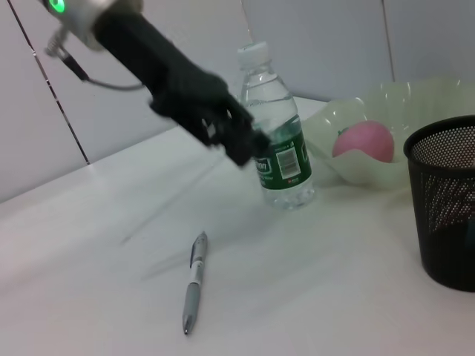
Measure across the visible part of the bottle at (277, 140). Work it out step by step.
Physical span ~ 17.9 cm
Edges: (254, 43), (293, 208)
Span in pixels = sqrt((293 - 254)**2 + (208 - 43)**2) = 170 px
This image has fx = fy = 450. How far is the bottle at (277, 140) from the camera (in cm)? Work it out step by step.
Distance from the camera = focal length * physical span / span in pixels = 450 * 17.9 / 170 = 47.4 cm
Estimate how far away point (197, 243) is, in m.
0.476
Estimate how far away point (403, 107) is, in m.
0.578
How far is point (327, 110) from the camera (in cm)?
59.8
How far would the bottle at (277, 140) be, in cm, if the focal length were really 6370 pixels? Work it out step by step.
Distance from the camera = focal length * physical span / span in pixels = 6370 * 17.9 / 170 = 670.7 cm
